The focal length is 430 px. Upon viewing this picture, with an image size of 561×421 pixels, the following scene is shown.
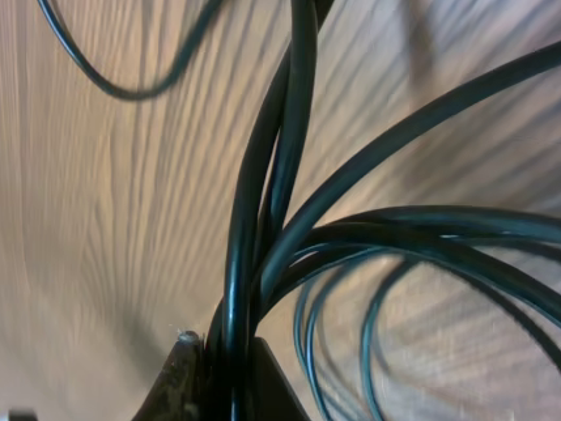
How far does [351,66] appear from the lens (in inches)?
6.14

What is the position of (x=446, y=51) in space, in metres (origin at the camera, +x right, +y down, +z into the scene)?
(0.052, -0.050, 0.138)

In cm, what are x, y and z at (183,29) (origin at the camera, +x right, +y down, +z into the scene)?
(-4.4, -8.2, 18.5)

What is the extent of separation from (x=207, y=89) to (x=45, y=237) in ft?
0.998

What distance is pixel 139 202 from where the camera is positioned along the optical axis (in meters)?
0.276

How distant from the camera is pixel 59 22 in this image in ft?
0.748

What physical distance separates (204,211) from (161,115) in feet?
0.194

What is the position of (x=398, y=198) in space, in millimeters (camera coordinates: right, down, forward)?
(46, -5, 174)

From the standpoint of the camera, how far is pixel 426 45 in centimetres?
14.0

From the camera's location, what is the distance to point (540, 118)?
0.135m

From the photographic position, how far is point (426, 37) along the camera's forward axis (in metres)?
0.139

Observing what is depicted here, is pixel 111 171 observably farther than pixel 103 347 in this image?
No

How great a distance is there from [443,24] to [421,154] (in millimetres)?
45

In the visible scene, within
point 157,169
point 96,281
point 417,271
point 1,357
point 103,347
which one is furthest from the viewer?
point 1,357

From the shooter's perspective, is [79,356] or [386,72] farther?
[79,356]

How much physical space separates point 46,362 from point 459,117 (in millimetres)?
779

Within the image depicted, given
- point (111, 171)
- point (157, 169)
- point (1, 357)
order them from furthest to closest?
point (1, 357)
point (111, 171)
point (157, 169)

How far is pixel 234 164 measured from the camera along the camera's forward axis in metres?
0.211

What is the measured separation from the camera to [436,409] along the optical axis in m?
0.226

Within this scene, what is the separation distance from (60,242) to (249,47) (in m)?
0.311

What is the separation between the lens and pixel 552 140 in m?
0.136

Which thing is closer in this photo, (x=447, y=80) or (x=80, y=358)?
(x=447, y=80)

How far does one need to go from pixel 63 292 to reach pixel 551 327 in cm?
45.5
